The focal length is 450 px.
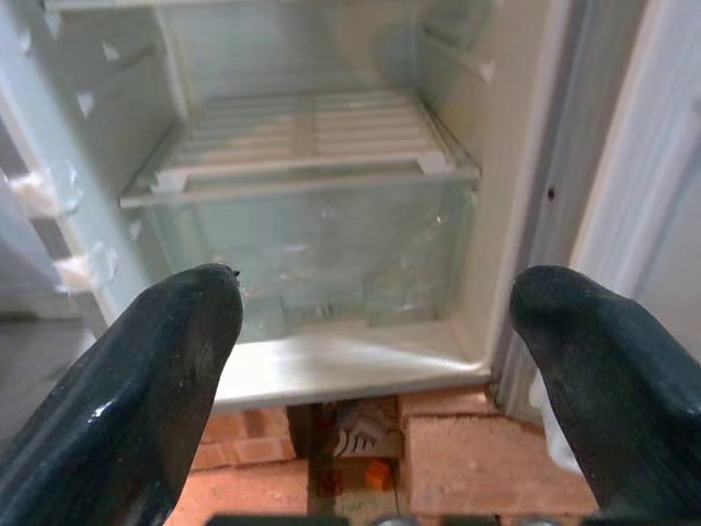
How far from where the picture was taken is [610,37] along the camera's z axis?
28.2 centimetres

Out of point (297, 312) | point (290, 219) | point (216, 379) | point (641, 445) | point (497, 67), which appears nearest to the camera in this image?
point (641, 445)

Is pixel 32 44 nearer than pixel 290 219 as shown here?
Yes

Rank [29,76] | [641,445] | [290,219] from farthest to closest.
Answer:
[290,219]
[29,76]
[641,445]

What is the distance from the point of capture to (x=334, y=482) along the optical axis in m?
0.678

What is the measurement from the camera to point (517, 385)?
1.589 ft

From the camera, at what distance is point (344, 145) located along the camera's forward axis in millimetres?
487

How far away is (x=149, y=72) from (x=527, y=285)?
0.598m

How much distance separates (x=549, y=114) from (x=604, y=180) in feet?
0.257

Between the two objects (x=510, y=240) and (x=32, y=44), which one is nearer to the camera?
(x=32, y=44)

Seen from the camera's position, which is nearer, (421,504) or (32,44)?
(32,44)

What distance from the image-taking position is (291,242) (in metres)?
0.512

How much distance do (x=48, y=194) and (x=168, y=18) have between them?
35.9 centimetres

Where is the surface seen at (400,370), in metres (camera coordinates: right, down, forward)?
(0.056, 0.134, 0.549)

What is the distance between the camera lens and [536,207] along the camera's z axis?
0.387 metres

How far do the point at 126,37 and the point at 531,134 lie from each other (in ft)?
1.456

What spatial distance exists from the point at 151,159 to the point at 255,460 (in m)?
0.428

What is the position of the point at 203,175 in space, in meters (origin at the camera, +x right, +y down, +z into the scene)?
(-0.153, -0.086, 0.454)

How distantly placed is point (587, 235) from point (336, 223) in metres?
0.260

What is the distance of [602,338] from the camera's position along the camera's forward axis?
0.071m

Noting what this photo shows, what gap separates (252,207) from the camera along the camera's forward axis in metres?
0.478

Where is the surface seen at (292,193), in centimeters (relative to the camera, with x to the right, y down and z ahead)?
(-6.4, -7.1, 47.2)

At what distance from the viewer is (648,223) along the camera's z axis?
26.3cm
